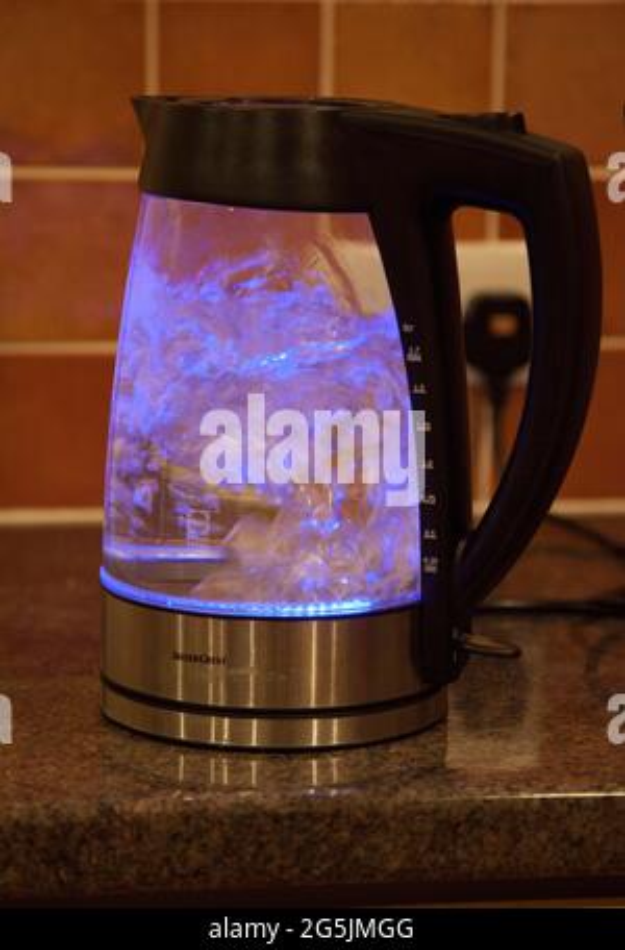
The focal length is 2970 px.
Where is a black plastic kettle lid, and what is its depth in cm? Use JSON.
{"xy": [267, 146], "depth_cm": 121.1}
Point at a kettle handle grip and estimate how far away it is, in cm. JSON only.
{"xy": [557, 290], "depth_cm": 120.4}
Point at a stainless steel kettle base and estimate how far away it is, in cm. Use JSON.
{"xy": [265, 678], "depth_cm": 124.8}
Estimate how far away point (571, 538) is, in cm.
167.2
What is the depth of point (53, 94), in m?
1.631
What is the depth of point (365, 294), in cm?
124.1
